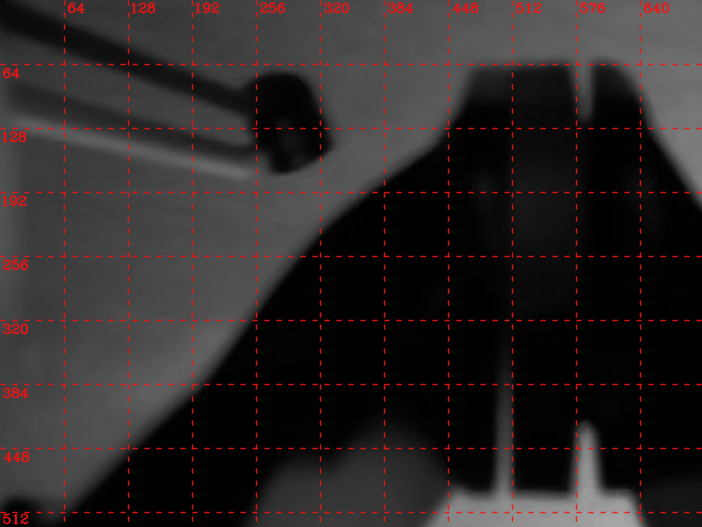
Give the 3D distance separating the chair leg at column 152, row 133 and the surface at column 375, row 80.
18.8 cm.

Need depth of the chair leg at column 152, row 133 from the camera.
78.4 cm.

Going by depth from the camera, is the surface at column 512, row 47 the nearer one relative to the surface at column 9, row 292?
No.

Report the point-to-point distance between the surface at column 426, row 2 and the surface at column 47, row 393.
61.6 cm.

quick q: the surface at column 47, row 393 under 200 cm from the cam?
Yes.

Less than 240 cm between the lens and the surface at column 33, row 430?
Yes.

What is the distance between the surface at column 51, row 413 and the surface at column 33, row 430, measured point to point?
3.3 cm.

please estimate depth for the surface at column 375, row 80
84.7 cm.

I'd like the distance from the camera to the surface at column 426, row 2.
80.4 cm.

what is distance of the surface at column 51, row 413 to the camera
115.7 cm.

